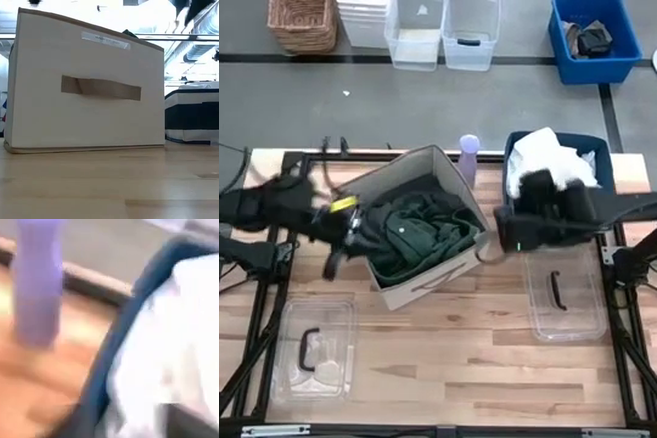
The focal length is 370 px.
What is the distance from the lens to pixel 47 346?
0.452 meters

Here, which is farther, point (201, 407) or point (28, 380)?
point (28, 380)

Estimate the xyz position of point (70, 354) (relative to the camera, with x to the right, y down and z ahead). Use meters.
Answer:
(-0.049, 0.033, 0.461)

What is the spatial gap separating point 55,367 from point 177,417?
0.366 meters

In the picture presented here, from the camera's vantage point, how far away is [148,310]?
379 mm

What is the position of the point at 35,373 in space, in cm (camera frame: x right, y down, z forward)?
(-8.9, 5.5, 43.9)

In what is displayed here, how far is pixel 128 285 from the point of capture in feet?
1.733

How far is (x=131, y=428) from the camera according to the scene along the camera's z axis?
302 mm

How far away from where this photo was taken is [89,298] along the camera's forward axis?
1.689 ft

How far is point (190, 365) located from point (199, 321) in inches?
2.52

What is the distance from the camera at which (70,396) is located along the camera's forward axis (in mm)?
435

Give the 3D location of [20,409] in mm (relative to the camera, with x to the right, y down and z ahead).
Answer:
(-101, 92, 412)

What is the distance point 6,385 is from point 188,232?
393 mm

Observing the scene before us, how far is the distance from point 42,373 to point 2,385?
4.9 cm

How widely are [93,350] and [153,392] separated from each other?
0.164 metres

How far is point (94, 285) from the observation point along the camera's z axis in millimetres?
519

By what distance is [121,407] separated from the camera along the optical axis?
312mm

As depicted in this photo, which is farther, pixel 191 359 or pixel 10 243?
pixel 10 243

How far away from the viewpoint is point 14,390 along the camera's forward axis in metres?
0.422

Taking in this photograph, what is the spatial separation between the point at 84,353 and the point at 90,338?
0.024m

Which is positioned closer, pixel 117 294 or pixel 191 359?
pixel 191 359
